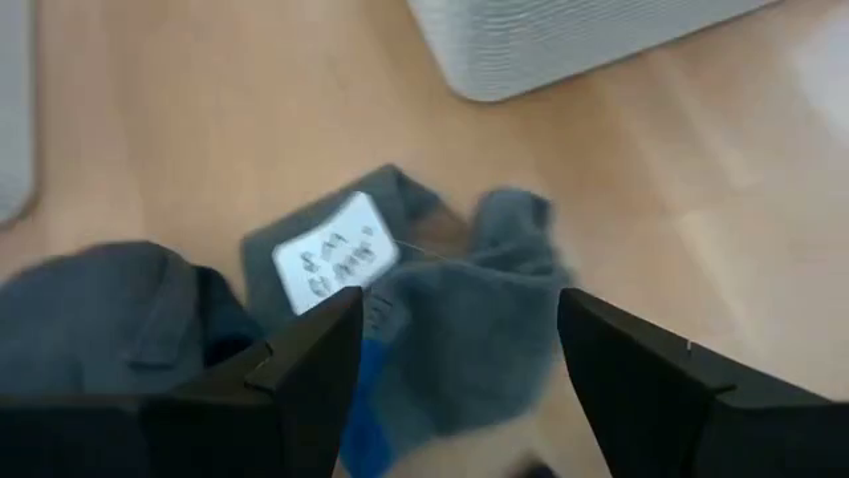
end effector approach distance the garment @ (x=460, y=310) (mm)	66
